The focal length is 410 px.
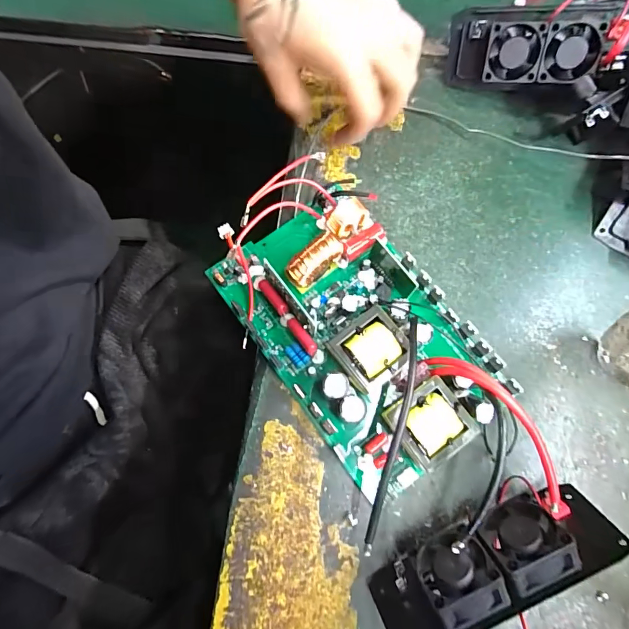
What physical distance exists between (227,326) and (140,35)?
289mm

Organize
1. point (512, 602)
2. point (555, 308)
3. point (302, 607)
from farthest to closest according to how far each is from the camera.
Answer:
point (555, 308) → point (302, 607) → point (512, 602)

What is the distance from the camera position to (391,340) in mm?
268

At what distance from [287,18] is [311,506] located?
309 mm

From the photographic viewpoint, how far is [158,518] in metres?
0.45

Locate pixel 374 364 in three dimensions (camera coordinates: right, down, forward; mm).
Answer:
(39, 32, 264)

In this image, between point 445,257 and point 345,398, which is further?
point 445,257

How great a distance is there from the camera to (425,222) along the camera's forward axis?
0.33 m

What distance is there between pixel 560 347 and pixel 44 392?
15.85 inches

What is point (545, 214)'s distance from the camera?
1.080 feet

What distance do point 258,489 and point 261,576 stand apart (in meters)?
0.05

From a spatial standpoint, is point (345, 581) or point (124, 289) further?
point (124, 289)

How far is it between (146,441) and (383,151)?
335 mm

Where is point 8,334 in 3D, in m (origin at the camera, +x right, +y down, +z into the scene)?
(-0.223, 0.015, 0.297)

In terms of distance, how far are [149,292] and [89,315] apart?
0.06 metres

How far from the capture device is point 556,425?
0.29 meters

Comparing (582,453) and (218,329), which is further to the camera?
(218,329)

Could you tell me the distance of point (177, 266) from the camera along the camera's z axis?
41.5cm

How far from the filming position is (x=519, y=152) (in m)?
0.34

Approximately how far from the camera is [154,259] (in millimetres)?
379

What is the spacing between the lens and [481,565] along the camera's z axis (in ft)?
0.74

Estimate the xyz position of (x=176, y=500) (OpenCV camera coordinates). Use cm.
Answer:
(-16.1, 21.7, 47.6)

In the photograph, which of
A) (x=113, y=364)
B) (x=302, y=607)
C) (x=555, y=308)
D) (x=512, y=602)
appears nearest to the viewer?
(x=512, y=602)
